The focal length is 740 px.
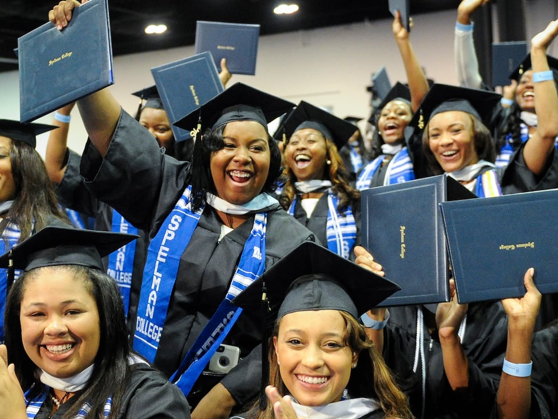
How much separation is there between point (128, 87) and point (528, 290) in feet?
47.5

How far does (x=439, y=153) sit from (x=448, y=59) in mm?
9646

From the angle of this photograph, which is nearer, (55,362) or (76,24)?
(55,362)

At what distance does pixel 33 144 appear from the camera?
133 inches

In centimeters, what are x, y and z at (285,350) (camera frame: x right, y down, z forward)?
(2, 40, 211)

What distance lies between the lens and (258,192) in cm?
286

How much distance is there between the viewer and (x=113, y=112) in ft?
9.00

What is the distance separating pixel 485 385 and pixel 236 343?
0.91m

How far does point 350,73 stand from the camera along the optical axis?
13702mm

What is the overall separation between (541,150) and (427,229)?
5.12 ft

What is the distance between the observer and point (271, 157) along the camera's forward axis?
296 centimetres

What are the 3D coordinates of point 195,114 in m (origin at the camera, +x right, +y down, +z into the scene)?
(-0.33, -0.38, 2.95)

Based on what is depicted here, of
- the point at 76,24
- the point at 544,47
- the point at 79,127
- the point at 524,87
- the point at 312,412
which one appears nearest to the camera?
the point at 312,412

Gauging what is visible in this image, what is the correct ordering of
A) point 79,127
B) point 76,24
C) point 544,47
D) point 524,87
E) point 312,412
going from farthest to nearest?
point 79,127 > point 524,87 > point 544,47 > point 76,24 > point 312,412

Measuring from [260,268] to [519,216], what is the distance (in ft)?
2.97

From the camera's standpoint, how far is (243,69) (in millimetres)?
4621

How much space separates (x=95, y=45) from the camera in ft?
8.23

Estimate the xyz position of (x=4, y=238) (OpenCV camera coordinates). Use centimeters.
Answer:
(-116, 12, 310)

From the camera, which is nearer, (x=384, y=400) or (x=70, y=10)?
(x=384, y=400)

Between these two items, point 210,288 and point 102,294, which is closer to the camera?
point 102,294

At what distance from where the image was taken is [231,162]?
2.78m

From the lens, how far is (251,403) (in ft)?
7.83

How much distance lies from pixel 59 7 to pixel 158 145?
626mm
